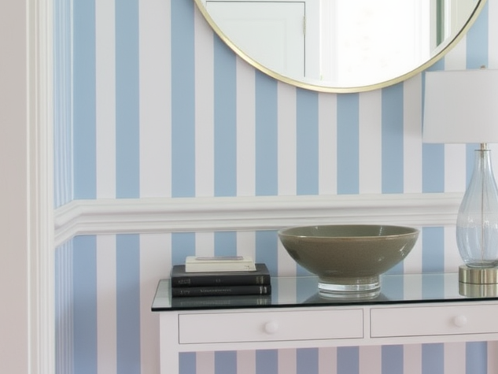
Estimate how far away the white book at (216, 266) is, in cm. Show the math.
Edge pixels: (184, 264), (255, 264)
Physical size ~ 18.4 cm
Size in pixels = 255 - 184 = 71 px
Focal length ~ 990 px
Depth = focal length * physical size / size in pixels = 990 * 18.4 / 71 = 256.6 cm
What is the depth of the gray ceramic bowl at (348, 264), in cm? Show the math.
Edge pixels: (278, 235), (419, 235)
Physical size ~ 35.8 cm
Size in pixels = 419 - 278 = 141 px
Depth = focal length * physical size / size in pixels = 990 * 35.8 / 141 = 251.4 cm
